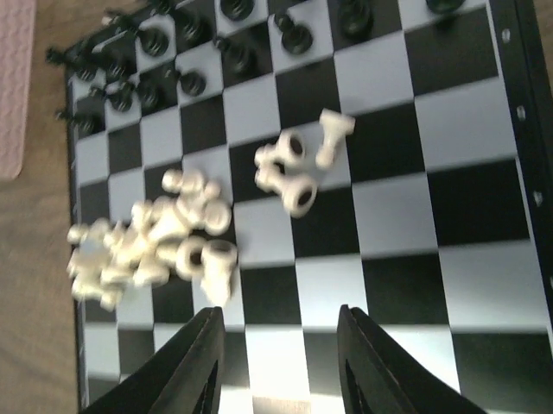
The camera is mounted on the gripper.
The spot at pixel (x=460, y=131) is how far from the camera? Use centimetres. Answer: 13.6 cm
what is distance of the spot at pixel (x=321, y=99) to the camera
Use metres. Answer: 0.162 m
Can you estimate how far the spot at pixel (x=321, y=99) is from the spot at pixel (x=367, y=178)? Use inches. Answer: 1.8 in
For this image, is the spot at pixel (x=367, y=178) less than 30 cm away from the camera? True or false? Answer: true
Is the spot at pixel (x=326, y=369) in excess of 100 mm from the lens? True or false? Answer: true
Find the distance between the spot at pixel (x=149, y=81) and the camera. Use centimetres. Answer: 21.2 cm
